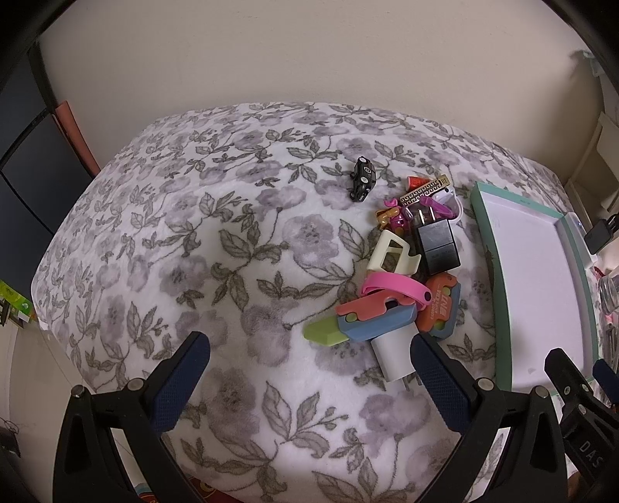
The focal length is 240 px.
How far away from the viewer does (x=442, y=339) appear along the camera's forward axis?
195 millimetres

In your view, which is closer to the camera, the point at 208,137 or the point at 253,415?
the point at 253,415

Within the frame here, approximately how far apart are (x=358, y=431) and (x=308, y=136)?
0.441m

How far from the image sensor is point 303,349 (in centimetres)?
21.1

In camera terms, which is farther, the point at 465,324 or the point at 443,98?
the point at 443,98

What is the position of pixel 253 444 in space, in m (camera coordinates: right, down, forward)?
(-0.050, 0.161, 0.166)

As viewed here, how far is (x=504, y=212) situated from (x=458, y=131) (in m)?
0.247

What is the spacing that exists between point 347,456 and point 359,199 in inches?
10.97

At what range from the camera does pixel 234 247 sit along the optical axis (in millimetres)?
273

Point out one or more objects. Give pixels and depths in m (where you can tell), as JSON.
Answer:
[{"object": "cream clip", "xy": [391, 254], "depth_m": 0.236}, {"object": "black charger cube", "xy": [437, 248], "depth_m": 0.206}, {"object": "pink band", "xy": [395, 285]}, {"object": "white plug", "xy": [393, 358], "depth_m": 0.177}, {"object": "black toy car", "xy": [363, 179], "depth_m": 0.270}]

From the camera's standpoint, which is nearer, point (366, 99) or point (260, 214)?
point (260, 214)

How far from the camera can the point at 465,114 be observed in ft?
1.212

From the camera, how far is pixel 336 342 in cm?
19.5

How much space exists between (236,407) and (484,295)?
0.287 m

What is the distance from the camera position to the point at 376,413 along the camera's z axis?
175 mm

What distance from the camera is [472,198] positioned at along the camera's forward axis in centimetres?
27.6

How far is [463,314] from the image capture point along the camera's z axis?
21.0 cm

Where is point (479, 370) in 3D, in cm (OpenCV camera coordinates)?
(17.4, 10.6, 17.8)
